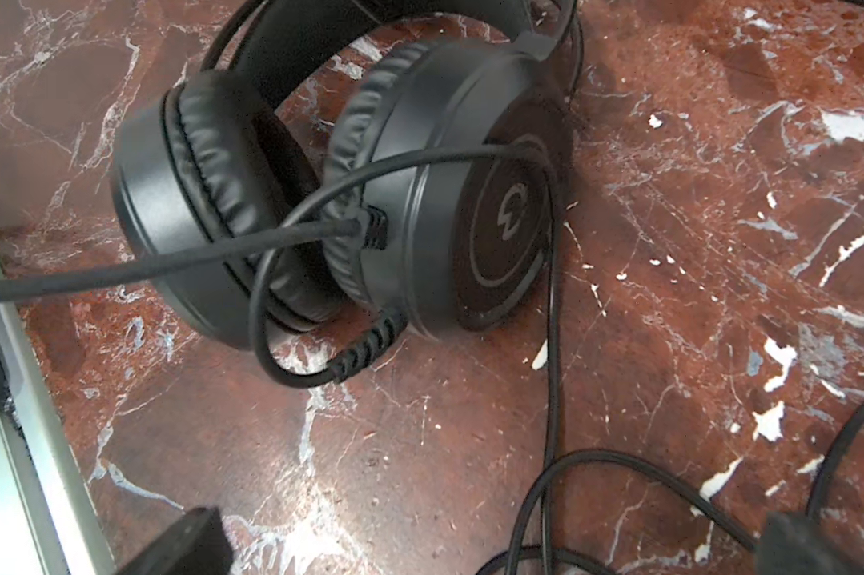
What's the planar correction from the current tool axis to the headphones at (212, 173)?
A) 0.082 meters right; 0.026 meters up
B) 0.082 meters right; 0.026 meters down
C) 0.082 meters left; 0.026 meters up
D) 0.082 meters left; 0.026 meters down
C

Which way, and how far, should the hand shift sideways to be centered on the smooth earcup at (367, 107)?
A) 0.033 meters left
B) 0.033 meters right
A

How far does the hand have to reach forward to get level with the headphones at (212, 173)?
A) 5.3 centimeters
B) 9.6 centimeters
B

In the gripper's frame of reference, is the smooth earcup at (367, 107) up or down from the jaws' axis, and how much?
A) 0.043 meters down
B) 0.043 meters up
B

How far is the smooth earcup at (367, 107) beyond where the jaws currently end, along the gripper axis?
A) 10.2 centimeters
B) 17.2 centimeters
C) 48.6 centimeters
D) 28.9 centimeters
A

